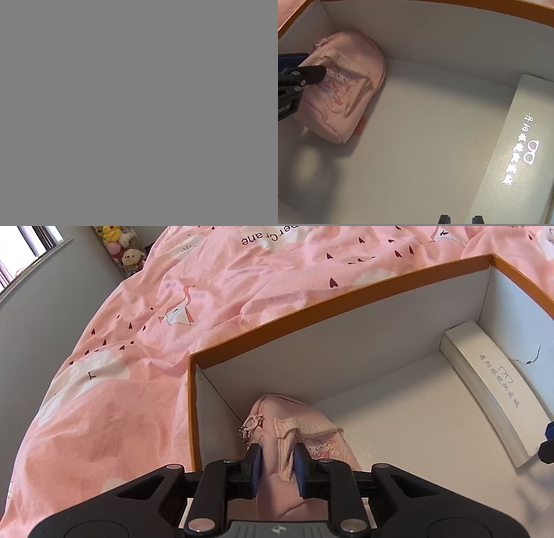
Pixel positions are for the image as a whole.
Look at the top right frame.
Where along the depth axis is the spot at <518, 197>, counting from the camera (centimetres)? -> 18.4 cm or so.
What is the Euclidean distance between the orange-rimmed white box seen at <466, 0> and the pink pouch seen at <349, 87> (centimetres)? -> The distance is about 15.2 cm.
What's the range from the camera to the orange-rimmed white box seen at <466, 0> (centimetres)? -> It's about 20.5 cm away.
